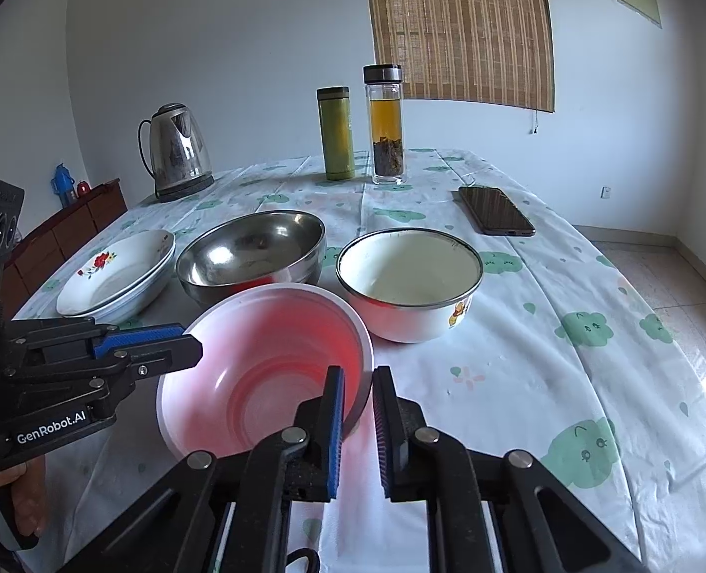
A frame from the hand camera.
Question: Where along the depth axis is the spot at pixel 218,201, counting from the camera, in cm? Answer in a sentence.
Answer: Relative to the camera, the spot at pixel 218,201 sits at a depth of 55.3 centimeters.

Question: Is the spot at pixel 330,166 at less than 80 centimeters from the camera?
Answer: yes

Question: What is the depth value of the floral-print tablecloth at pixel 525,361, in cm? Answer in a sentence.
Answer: The photo places the floral-print tablecloth at pixel 525,361 at a depth of 18.9 centimeters.

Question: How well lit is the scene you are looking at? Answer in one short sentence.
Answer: The room is lit well enough to see the objects on the table clearly.

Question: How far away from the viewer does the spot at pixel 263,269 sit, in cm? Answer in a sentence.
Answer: Measured from the camera, the spot at pixel 263,269 is 27.8 centimeters away.

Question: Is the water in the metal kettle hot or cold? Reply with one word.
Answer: Unknown

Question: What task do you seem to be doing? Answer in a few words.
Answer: Handling the pink bowl

